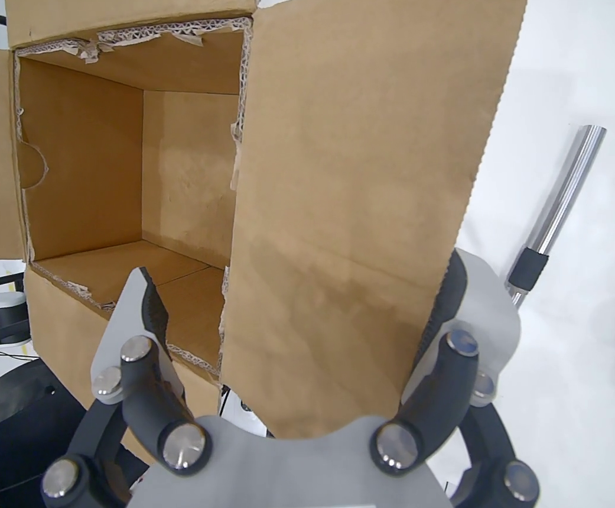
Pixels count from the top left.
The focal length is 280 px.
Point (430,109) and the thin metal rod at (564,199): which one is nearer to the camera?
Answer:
point (430,109)
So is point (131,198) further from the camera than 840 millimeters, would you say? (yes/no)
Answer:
no
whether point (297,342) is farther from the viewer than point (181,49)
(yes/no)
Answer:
no
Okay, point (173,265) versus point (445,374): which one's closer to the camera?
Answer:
point (445,374)
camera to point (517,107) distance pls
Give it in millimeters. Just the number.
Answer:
222
